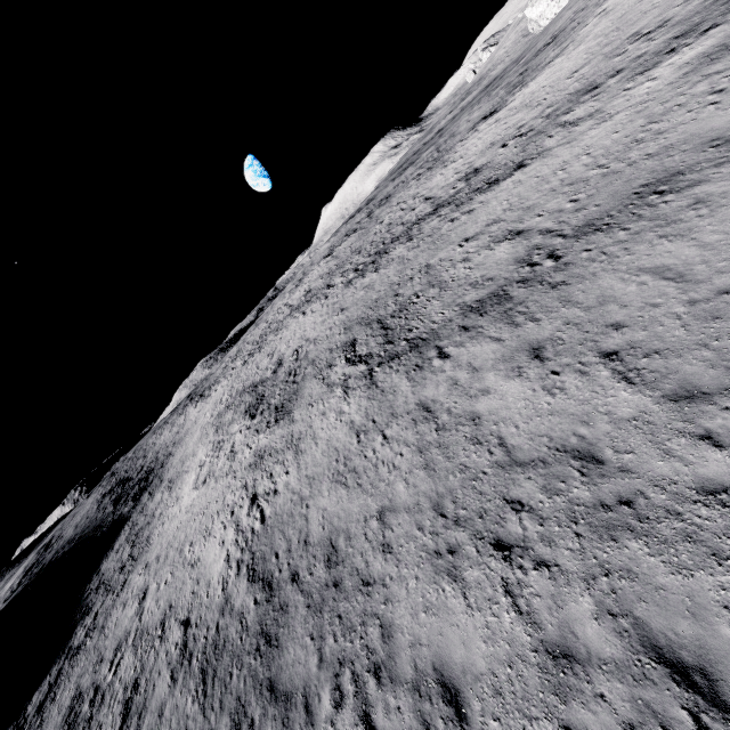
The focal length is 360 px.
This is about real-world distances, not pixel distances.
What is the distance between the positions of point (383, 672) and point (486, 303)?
12.9 m

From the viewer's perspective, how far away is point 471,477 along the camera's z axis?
10.4m

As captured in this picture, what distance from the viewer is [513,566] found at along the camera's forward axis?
8.11 meters

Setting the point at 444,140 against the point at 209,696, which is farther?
the point at 444,140

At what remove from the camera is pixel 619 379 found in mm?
9250

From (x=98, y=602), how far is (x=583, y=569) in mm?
34408

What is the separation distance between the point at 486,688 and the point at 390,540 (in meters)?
4.31

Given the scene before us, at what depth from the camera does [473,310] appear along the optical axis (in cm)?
1589

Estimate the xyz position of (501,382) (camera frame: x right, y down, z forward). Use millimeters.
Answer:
(4478, 581, 11992)

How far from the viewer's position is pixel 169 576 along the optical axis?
20.5 meters

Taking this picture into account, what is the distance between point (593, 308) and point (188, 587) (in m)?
21.0

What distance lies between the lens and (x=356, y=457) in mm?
14859

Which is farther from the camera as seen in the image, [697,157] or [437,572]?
[697,157]

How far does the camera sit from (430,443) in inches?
490

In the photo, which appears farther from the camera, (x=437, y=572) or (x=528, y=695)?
(x=437, y=572)

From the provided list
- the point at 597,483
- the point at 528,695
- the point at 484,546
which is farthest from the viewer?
the point at 484,546

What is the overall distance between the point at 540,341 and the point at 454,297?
6.60 m

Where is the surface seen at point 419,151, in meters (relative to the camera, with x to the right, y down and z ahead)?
(11.59, -45.74, 78.06)

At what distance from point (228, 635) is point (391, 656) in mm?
7644

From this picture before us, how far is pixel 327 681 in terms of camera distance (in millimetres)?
9312

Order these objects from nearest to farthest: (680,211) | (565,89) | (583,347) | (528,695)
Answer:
1. (528,695)
2. (583,347)
3. (680,211)
4. (565,89)

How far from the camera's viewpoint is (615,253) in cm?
1215

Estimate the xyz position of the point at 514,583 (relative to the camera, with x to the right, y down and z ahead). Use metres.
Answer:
(3.24, 4.71, 7.88)
